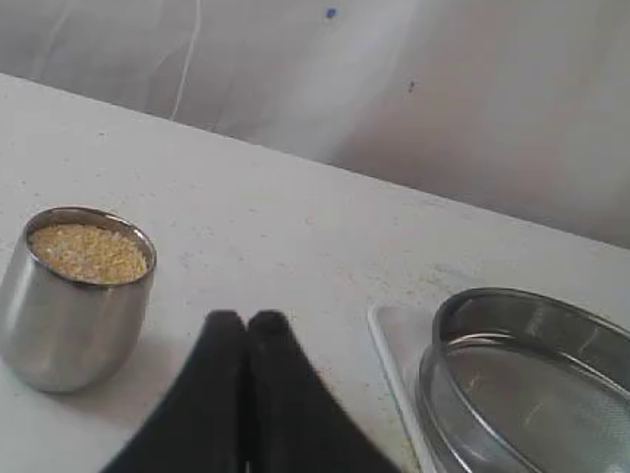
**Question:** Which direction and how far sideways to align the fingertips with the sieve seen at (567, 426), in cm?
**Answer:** right by 22.0 cm

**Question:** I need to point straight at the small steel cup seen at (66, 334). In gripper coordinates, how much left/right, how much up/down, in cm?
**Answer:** left by 7.8 cm, down by 11.3 cm

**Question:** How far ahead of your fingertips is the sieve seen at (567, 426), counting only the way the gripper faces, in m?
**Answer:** 0.295 m

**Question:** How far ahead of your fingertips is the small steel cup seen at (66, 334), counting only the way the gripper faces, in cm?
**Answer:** 18.1 cm

